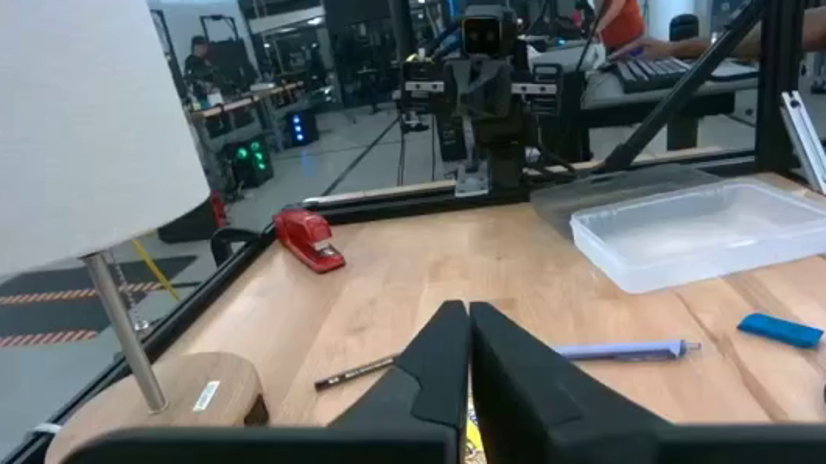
Input: If the camera were rotated 180 degrees about its viewing axis, would the blue pen @ (661, 349) appear to the right of the gripper?
Output: no
Input: Where would you grab the blue pen @ (661, 349), its left or right side, to pull it out toward the nearest side edge of the image?
Output: right
Input: On which side of the dark pencil @ (350, 374), left or right as the camera sees it, should a brace go so it doesn't tip when the gripper pushes it sideways?
Output: left
